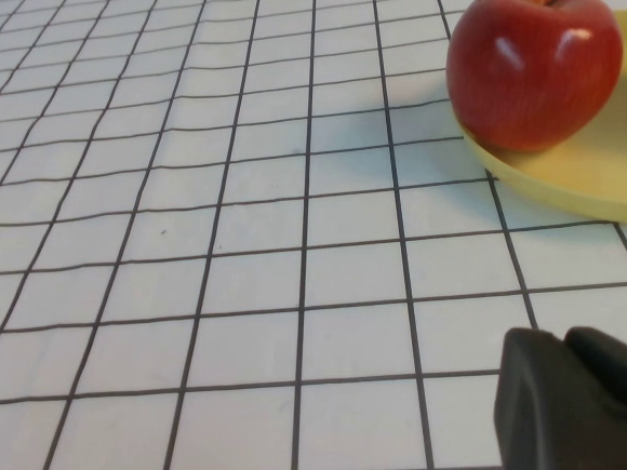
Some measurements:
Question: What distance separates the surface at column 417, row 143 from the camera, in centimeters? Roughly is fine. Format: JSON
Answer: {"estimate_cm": 37}

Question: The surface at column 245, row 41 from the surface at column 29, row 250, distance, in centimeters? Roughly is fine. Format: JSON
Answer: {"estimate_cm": 24}

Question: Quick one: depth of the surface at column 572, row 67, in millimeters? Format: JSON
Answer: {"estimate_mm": 293}

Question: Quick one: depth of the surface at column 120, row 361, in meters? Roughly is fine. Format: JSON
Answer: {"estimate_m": 0.29}

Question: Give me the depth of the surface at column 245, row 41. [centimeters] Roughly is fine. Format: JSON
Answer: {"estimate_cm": 50}

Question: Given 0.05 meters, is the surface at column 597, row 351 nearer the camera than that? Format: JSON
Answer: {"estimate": false}

